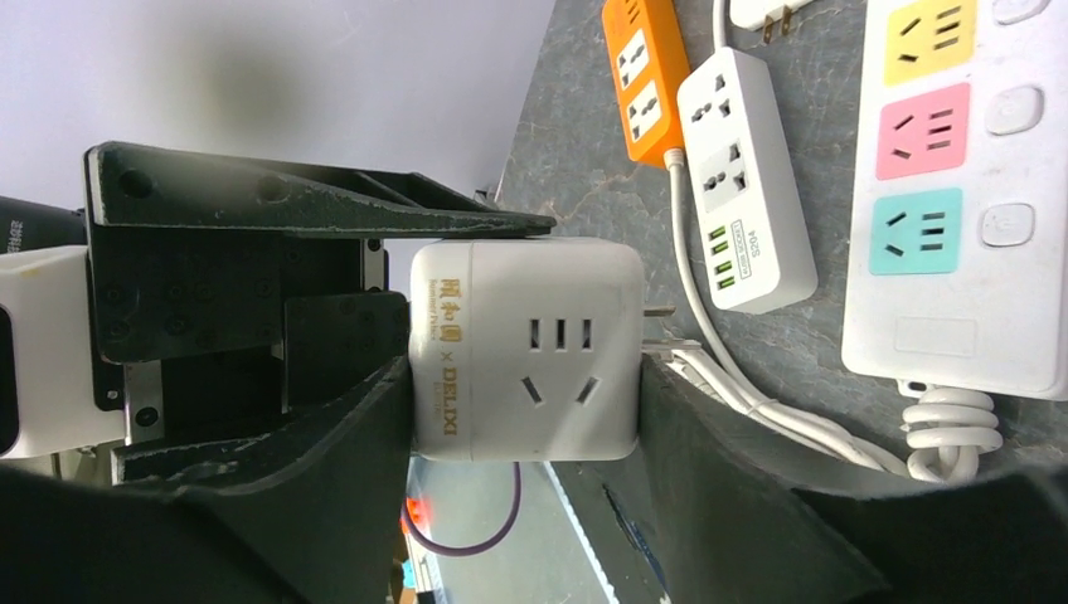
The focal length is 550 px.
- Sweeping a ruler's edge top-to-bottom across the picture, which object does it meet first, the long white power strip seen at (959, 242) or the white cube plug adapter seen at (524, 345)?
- the long white power strip
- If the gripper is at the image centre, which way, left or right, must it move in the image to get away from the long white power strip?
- left
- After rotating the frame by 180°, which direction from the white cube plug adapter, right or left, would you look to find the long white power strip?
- left
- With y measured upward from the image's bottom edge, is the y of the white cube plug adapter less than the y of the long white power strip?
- yes
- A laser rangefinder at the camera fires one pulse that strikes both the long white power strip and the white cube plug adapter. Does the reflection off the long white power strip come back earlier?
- no
